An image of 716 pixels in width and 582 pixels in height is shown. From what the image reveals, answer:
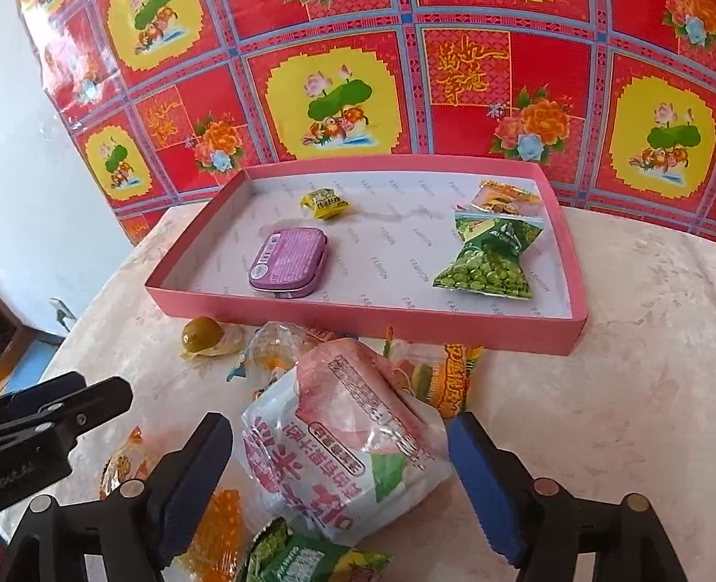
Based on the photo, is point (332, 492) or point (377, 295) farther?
point (377, 295)

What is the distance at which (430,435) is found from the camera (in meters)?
0.114

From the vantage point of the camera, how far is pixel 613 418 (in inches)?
5.36

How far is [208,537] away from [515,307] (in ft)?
0.648

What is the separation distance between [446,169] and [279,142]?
155 millimetres

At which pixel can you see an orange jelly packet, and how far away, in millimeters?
(219,545), 98 millimeters

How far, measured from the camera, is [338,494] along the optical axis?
4.11 inches

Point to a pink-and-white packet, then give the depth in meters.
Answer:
(347, 454), 0.110 meters

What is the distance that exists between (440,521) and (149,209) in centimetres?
46.8

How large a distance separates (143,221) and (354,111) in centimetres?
33.5

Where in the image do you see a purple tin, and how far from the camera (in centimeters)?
(290, 258), 23.0 centimeters

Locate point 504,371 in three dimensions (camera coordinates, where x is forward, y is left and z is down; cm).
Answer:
(16.9, -7.8, 4.1)

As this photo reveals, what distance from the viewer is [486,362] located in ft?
0.573

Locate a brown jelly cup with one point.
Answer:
[202,335]

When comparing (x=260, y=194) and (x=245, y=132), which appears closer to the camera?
(x=245, y=132)

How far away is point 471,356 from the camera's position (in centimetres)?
17.1

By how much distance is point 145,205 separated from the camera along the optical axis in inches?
15.53

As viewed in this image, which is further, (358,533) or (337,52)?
(337,52)

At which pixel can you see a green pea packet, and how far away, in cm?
(492, 261), 18.5 cm

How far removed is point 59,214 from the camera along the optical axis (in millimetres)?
460

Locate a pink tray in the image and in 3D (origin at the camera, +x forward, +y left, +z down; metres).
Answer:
(341, 325), at (0.191, 0.009, 0.019)

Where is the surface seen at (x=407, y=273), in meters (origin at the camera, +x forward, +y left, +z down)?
(0.227, -0.032, -0.012)

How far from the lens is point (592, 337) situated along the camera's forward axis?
17.2 centimetres
